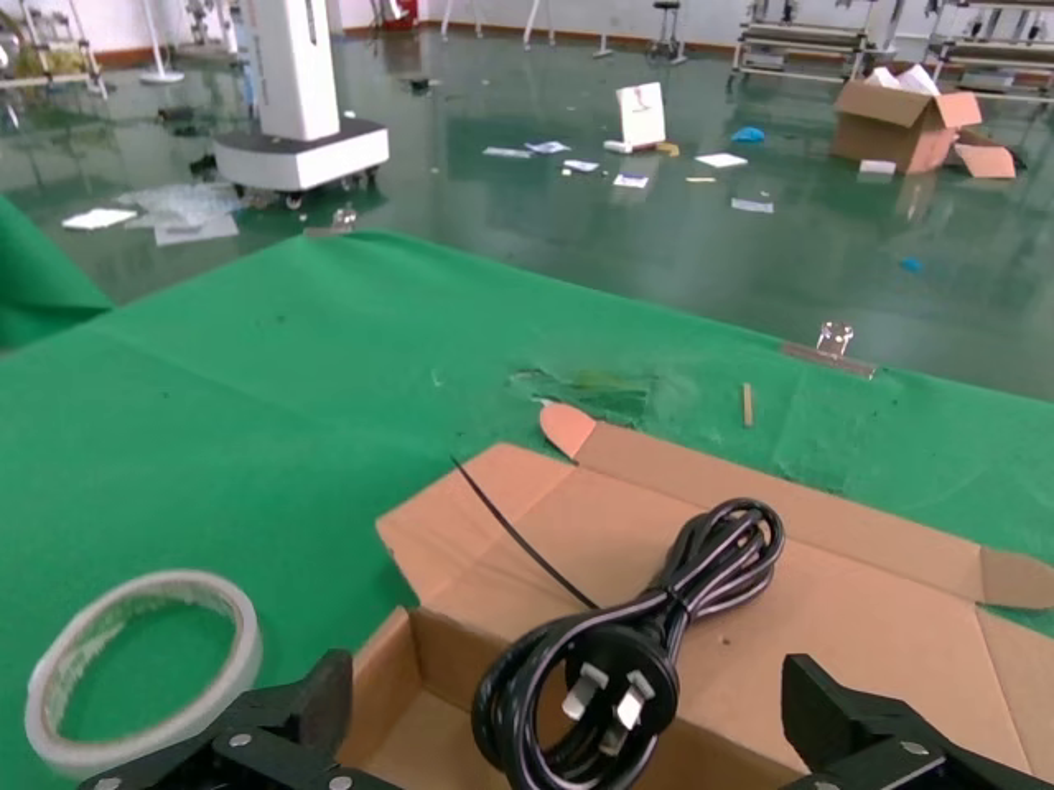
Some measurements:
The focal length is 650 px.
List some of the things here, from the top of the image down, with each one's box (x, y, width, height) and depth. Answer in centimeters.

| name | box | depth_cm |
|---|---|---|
| white paper | [898, 64, 42, 33] | 348.3 |
| white paper | [865, 66, 36, 23] | 358.5 |
| brown cardboard box | [832, 81, 150, 92] | 345.8 |
| white paper | [616, 82, 49, 66] | 369.8 |
| white robot base | [214, 118, 175, 93] | 262.0 |
| white paper | [860, 160, 36, 14] | 372.1 |
| white paper | [63, 209, 74, 21] | 257.3 |
| white paper | [155, 214, 84, 33] | 257.9 |
| metal binder clip | [782, 321, 94, 58] | 56.1 |
| open cardboard box | [339, 405, 715, 385] | 32.2 |
| black power cable | [455, 461, 329, 329] | 20.6 |
| white tape roll | [25, 569, 237, 209] | 27.1 |

